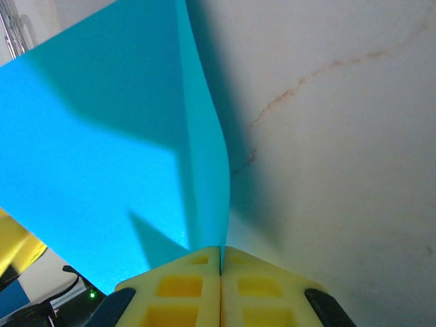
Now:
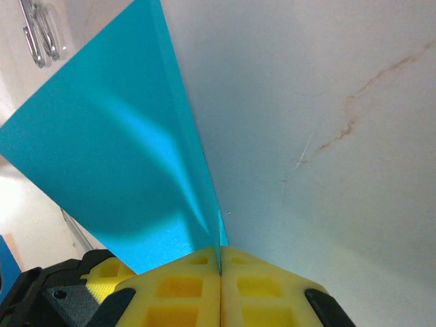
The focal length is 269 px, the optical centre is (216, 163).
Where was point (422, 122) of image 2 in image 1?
[306, 155]
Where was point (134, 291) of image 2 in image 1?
on the gripper
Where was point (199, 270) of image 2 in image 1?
on the gripper
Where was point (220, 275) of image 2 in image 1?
on the gripper
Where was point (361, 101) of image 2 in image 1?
[259, 130]
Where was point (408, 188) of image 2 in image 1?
[304, 218]
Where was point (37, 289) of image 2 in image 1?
out of view
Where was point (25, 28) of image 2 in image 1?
[6, 37]
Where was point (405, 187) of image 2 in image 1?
[302, 217]
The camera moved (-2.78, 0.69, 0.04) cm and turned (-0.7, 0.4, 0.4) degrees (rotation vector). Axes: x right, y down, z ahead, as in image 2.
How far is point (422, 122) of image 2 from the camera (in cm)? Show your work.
Match in image 1: (306, 155)
Lens distortion: small
Corrected for the turn = (306, 155) rotated by (0.7, -0.4, -0.4) degrees = (304, 151)
Shift in x = 304 - 422 = -118 px
Pixels from centre = 304 - 216 = 88 px
Depth = (focal length * move right - pixels from centre * move ahead) / shift = (269 * (-2.78) - 88 * 0.04) / (-118) = (-747.82 - 3.52) / (-118) = -751.34 / (-118) = 6.4 cm
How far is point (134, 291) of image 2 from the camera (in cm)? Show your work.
Match in image 1: it moves with the camera, so can't triangulate
Depth ≈ 6.3 cm
